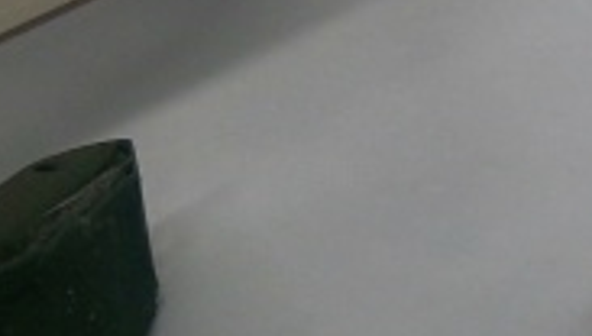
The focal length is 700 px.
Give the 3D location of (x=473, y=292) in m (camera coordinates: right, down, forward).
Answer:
(0.025, 0.017, 0.095)

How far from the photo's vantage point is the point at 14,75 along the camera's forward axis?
123 mm

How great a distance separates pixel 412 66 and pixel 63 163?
0.05 metres

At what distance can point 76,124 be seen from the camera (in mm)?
117

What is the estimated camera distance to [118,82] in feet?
0.39

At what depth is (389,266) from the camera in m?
0.10

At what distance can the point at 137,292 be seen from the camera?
89mm

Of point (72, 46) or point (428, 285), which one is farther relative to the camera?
point (72, 46)

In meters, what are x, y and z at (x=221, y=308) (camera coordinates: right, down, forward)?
(-0.010, 0.019, 0.100)

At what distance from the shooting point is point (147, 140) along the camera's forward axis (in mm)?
114

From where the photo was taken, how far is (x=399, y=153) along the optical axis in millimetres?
106

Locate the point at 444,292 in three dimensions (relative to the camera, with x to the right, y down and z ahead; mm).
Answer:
(21, 17, 95)

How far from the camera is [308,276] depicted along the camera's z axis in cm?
10.0

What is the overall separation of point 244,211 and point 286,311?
1.7cm

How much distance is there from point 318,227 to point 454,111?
0.03 metres

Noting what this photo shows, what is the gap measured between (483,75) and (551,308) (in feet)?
0.13

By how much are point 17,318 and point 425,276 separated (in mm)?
51

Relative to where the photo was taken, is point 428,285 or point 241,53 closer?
point 428,285

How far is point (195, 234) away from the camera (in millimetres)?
105

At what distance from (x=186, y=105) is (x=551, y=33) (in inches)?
2.37
